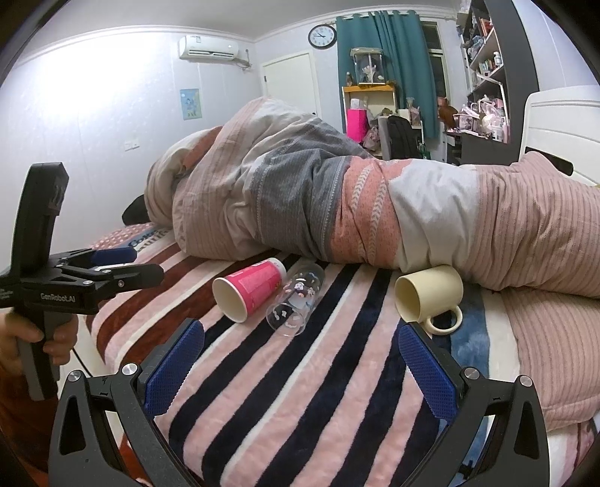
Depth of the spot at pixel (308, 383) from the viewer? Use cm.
~26.0 cm
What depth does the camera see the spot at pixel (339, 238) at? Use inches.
~16.2 in
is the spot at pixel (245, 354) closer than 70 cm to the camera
yes
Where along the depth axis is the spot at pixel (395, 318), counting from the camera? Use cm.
~34.2 cm
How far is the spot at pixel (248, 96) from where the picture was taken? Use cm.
~282.9 cm
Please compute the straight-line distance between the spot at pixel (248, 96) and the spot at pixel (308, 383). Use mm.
~3702 mm
